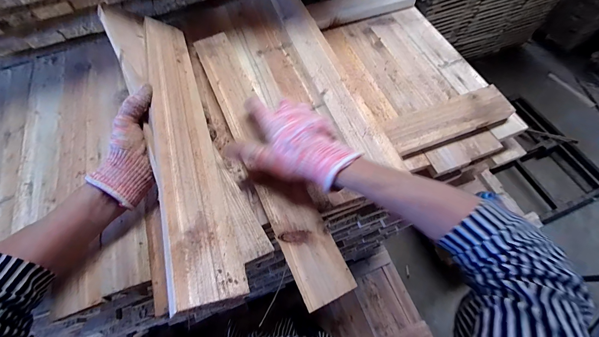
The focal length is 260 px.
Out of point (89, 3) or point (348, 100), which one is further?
point (89, 3)

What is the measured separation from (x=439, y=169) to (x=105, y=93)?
0.589 m

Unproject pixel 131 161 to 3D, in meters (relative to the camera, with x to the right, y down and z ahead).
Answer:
(-0.210, -0.009, 0.324)

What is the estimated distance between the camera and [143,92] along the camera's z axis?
32.9 centimetres

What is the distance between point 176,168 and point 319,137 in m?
0.161

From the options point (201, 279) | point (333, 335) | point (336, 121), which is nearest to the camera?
point (201, 279)

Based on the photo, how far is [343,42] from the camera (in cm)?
55.4

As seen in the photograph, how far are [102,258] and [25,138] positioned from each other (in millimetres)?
281

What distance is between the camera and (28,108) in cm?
45.9

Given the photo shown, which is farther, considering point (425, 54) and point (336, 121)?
point (425, 54)

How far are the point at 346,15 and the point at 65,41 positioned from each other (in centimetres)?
58.4

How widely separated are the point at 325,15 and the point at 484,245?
0.531 metres

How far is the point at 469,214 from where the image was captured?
248 millimetres

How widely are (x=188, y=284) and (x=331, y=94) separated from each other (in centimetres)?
34.9

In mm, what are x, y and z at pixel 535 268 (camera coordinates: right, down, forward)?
(202, 86, 222)

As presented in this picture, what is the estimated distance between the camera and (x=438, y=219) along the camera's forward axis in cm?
25.9

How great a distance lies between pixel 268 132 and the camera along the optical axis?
330mm

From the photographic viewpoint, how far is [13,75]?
50.5 cm

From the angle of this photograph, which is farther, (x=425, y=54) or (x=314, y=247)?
(x=425, y=54)

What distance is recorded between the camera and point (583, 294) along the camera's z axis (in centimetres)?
21.7

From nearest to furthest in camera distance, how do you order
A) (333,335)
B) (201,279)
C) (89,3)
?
(201,279) → (89,3) → (333,335)

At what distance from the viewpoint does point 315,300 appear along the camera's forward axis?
289 millimetres

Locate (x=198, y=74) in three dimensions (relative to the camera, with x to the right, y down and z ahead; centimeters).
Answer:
(-18.3, -17.0, 47.0)
